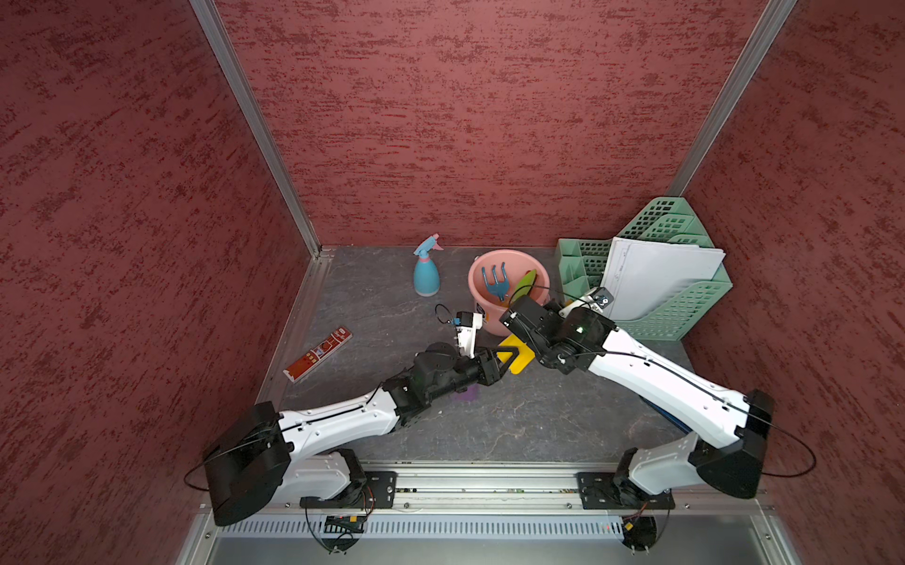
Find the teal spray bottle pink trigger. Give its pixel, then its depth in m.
(427, 277), 1.060 m
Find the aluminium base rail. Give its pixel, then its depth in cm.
(396, 513), 72.9 cm
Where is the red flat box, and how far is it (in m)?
(297, 370), 0.926 m
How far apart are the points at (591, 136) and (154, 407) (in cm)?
115.5
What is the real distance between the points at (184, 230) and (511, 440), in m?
0.848
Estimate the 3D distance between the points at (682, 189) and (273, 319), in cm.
129.5
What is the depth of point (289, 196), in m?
1.064
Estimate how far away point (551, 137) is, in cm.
94.1
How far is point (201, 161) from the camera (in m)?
0.728
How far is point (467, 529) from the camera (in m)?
0.715
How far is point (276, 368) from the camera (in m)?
0.986
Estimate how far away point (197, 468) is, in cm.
39.5
